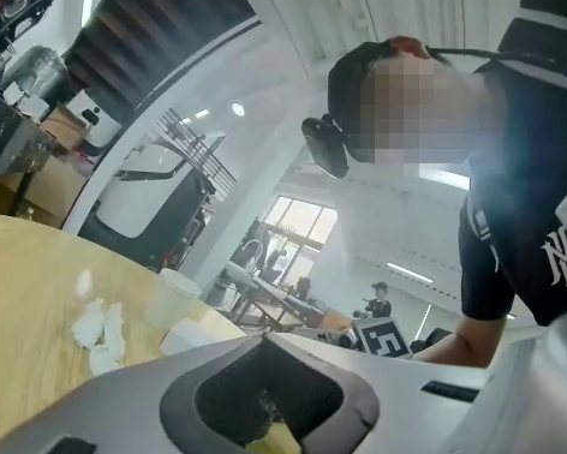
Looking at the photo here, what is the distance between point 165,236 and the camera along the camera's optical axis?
128.4 cm

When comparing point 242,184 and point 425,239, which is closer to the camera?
point 242,184

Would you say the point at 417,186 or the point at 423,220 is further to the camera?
the point at 423,220

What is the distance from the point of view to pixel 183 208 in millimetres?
1374

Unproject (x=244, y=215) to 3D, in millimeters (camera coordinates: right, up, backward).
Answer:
(-298, 90, -1369)

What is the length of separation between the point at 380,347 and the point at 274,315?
982 millimetres

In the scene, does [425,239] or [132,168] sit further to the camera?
[425,239]

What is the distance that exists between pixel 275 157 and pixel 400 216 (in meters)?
2.667

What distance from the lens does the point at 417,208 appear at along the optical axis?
8.539 ft

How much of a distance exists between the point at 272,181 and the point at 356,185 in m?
2.024

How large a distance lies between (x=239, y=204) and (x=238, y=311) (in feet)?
2.565

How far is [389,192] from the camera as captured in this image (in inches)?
106.44

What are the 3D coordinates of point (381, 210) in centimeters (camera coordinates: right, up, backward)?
(179.5, 31.5, -318.3)

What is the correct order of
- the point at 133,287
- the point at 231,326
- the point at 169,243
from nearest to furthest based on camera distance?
the point at 133,287 → the point at 231,326 → the point at 169,243

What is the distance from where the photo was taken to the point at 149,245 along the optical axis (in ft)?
3.899

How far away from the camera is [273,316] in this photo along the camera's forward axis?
1.038 metres

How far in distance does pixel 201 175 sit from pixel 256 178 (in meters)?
0.486

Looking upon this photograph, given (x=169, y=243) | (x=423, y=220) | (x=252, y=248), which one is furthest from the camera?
(x=423, y=220)

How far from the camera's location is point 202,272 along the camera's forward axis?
3.908ft

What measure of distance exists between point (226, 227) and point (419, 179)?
248.2 centimetres

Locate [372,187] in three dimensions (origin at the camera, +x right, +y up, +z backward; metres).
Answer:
(1.460, 0.647, -2.844)

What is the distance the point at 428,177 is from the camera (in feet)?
5.518

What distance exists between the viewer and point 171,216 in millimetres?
1301
